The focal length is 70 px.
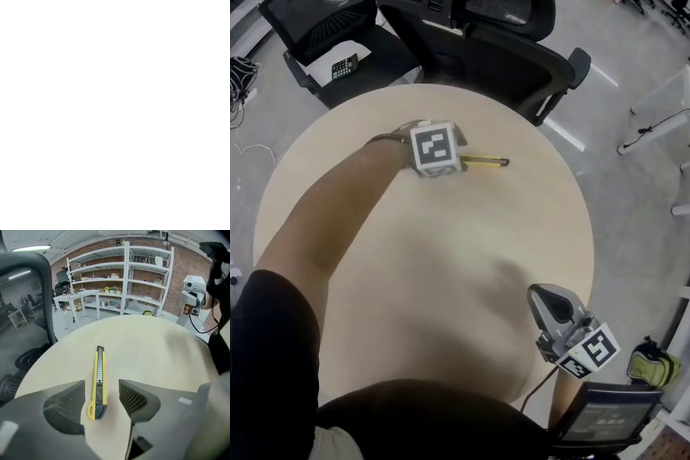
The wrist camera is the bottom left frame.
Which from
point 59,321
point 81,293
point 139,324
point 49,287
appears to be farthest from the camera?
point 59,321

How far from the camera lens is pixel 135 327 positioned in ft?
1.030

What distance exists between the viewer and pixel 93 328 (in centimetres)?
28.2

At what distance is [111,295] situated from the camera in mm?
1825

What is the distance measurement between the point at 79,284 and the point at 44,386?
142.69 inches

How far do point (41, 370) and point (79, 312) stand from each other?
2.615 m

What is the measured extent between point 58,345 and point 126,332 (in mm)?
248

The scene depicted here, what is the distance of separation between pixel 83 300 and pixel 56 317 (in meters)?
1.263

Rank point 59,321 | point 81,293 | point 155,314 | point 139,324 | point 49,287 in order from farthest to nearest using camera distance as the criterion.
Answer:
1. point 155,314
2. point 59,321
3. point 81,293
4. point 139,324
5. point 49,287

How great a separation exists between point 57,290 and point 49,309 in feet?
12.328

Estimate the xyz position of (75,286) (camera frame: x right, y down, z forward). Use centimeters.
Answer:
(-163.8, -260.5, 229.2)

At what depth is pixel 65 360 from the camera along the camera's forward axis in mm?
159

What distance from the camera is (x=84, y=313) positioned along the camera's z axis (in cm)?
190.7

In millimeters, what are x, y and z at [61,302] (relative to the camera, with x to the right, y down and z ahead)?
(-2469, -2074, 2537)

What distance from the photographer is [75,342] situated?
21.0 centimetres

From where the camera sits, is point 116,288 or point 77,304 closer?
point 116,288

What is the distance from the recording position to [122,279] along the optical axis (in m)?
1.424

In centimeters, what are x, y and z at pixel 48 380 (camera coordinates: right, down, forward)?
(-15.1, 8.5, 11.3)

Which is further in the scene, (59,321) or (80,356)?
(59,321)

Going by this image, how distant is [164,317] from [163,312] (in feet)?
0.535

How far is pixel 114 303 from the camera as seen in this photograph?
218.9 cm

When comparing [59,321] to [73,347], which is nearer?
[73,347]

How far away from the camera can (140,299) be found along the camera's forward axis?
1.667 m
